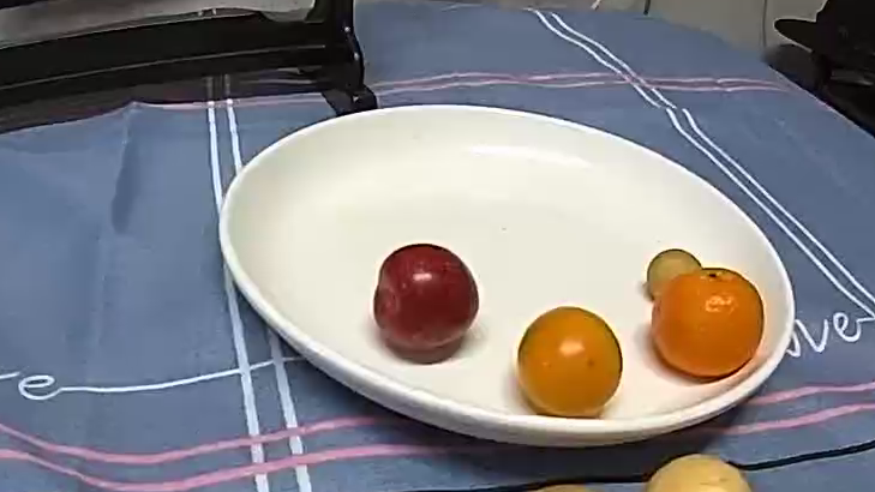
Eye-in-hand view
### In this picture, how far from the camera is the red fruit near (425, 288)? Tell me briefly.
I'd say 262 millimeters.

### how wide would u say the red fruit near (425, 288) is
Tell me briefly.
Probably around 38 millimeters.

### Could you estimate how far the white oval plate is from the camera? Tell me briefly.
It's roughly 376 millimeters from the lens.

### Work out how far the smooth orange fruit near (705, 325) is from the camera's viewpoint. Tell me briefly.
Depth: 258 millimeters.

